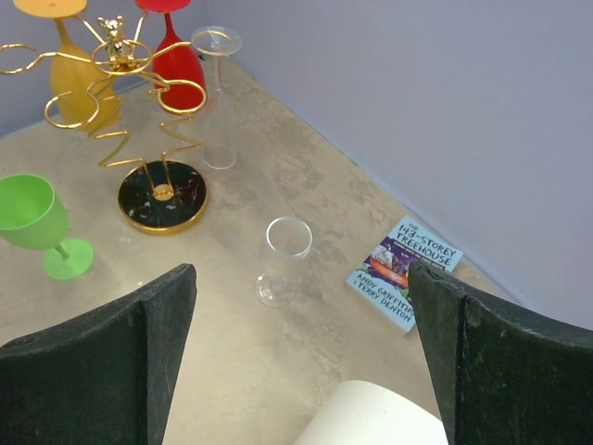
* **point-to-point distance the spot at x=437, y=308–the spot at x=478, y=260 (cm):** 65
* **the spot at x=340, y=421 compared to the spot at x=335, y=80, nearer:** spot at x=340, y=421
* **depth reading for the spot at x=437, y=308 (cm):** 12
